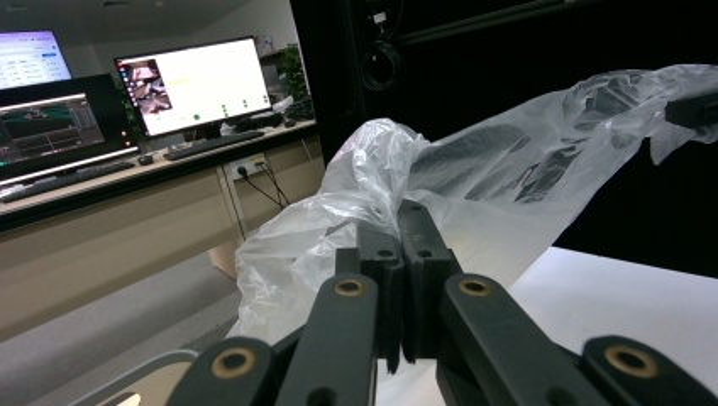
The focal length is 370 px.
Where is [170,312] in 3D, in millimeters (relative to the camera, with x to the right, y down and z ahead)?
(-991, 571, 1919)

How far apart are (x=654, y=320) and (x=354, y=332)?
44.7 centimetres

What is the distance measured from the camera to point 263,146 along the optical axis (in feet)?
5.652

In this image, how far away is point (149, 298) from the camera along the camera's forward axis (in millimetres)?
2077

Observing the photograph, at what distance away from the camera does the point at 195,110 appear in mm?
1787

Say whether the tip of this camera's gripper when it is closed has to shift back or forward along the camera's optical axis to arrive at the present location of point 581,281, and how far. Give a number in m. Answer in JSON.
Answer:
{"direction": "forward", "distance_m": 0.340}

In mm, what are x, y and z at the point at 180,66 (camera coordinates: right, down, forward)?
(-834, -640, 1707)

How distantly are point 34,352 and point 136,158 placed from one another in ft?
3.555

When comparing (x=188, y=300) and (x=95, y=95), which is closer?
(x=95, y=95)

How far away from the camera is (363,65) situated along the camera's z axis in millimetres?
1389

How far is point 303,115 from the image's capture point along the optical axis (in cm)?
212.6

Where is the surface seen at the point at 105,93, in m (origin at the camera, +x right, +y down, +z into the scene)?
(-1.134, -0.493, 1.634)

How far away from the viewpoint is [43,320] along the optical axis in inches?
51.75

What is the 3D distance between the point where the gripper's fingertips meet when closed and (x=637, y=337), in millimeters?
381

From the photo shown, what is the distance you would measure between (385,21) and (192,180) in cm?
102.2

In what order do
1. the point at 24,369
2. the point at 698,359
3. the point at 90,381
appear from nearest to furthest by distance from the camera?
1. the point at 698,359
2. the point at 90,381
3. the point at 24,369

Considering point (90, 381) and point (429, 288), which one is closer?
point (429, 288)

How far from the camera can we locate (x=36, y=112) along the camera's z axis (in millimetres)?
1502

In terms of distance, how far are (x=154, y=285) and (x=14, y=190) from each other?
3.390 ft

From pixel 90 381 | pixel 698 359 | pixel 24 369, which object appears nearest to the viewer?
pixel 698 359

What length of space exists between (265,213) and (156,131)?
0.638m

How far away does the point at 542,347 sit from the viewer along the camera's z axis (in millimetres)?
56

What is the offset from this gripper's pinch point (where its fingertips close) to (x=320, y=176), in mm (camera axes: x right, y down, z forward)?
(-216, -153, 1885)

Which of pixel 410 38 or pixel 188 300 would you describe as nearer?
pixel 410 38

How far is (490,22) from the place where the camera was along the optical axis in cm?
108.6

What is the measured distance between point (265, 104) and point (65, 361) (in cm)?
153.0

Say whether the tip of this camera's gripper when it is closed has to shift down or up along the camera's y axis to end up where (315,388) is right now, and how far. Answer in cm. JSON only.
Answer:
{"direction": "down", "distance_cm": 1.8}
